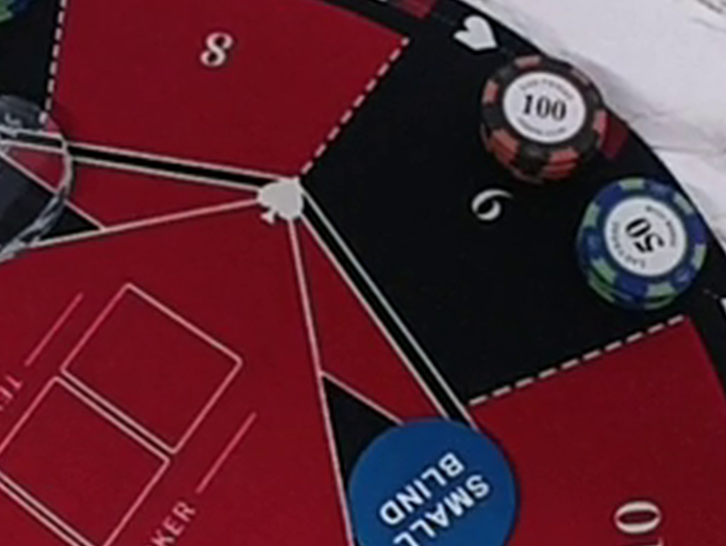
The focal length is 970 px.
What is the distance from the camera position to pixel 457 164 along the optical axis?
0.318 metres

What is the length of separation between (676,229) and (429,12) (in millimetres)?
120

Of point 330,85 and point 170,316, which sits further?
point 330,85

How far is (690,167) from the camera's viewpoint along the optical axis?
32.1cm

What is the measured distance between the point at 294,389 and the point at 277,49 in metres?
0.124

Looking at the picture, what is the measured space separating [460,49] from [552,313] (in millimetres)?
102

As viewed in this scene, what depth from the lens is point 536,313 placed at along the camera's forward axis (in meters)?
0.298

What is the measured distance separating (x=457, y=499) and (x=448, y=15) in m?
0.172

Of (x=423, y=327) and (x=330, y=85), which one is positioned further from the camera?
(x=330, y=85)

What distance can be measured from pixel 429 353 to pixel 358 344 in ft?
0.070

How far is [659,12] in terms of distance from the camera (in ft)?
1.138

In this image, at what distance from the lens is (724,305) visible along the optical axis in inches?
11.78

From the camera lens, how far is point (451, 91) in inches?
12.96

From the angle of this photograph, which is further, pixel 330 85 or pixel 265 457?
pixel 330 85

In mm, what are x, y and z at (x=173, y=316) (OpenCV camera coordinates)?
(-59, 14, 298)

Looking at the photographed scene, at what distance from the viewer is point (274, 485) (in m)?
0.278

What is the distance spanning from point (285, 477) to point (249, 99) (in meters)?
0.129

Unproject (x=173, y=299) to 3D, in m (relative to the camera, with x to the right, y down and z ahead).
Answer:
(-0.059, 0.008, 0.300)

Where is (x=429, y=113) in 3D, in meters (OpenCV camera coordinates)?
(0.022, -0.054, 0.326)

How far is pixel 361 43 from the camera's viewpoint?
0.337 meters

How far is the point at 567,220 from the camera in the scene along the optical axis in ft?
1.019
